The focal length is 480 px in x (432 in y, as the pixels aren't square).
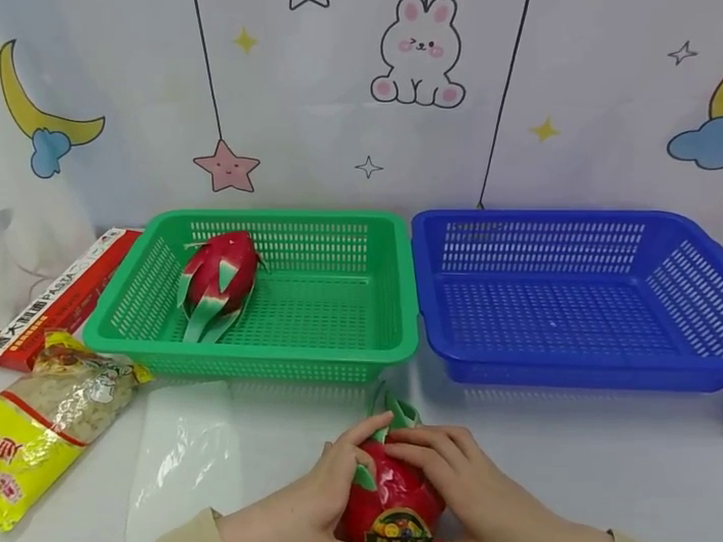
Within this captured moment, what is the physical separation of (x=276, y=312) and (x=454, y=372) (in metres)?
0.236

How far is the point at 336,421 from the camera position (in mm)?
525

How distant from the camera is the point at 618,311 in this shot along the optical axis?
65.7cm

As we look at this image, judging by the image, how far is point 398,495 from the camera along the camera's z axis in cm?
38.3

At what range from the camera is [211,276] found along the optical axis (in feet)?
1.874

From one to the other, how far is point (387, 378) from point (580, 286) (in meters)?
0.312

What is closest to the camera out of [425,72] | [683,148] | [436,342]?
[436,342]

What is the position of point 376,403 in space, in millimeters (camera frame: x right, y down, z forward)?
(15, 154, 518)

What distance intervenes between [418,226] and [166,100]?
39.1cm

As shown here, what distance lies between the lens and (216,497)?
45.2 cm

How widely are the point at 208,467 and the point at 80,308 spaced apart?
0.986ft

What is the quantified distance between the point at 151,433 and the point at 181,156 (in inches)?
16.84

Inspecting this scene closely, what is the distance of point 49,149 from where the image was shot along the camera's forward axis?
63.5 centimetres

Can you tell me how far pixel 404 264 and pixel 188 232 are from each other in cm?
31.2

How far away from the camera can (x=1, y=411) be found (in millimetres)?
449

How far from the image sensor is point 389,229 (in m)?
0.629

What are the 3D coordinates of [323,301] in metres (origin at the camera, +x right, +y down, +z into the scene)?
(-0.053, 0.047, 0.658)

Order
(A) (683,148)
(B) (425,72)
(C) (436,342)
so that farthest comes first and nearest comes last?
(A) (683,148) → (B) (425,72) → (C) (436,342)

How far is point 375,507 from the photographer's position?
372 mm

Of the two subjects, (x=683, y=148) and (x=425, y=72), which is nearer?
(x=425, y=72)

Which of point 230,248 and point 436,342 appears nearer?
point 436,342

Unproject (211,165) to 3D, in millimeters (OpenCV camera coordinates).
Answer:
(-225, -176, 690)
